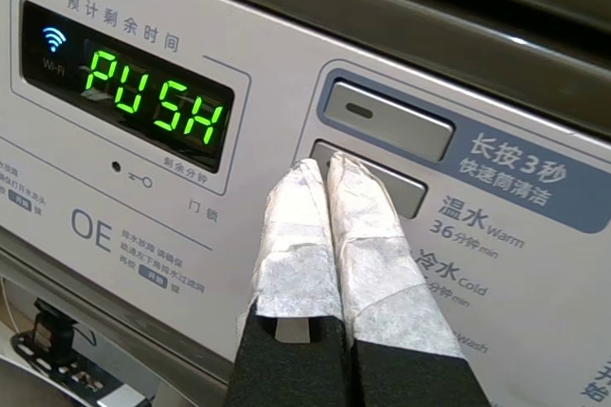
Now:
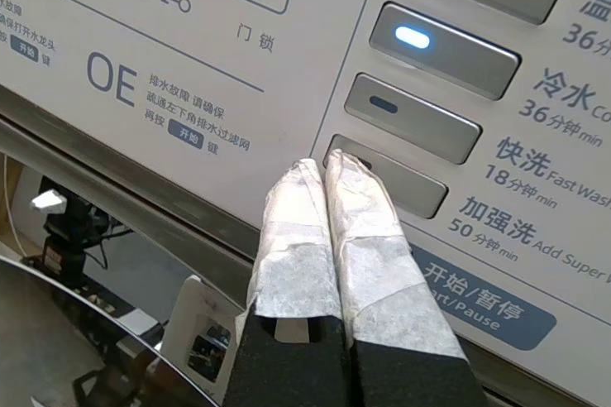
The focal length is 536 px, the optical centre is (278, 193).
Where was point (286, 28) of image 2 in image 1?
[226, 206]
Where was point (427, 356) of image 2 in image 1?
on the gripper
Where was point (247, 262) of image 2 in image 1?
[210, 378]
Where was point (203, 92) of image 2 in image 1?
[165, 246]
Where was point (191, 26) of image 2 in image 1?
[154, 197]
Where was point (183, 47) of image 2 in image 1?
[148, 211]
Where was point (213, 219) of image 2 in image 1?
[179, 342]
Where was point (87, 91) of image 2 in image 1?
[71, 237]
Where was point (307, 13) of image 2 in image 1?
[241, 197]
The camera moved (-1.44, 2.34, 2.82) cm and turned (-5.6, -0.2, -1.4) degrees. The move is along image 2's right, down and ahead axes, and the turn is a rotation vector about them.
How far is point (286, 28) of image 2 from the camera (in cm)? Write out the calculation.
In image 1: (226, 206)
Lens distortion: small
Without the rotation = (226, 206) rotated by (5.6, 0.2, 1.4) degrees = (228, 152)
Parallax in y = 152 - 28 = 124 px
Pixels from centre = 152 - 193 = -41 px
Depth = (focal length * move down - pixels from centre * move ahead) / parallax = (536 * 2.34 - (-41) * 2.82) / 124 = (1254.24 - (-115.62)) / 124 = 1369.86 / 124 = 11.0 cm
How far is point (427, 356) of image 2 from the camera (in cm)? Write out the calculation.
In image 1: it moves with the camera, so can't triangulate
Estimated depth ≈ 7.5 cm
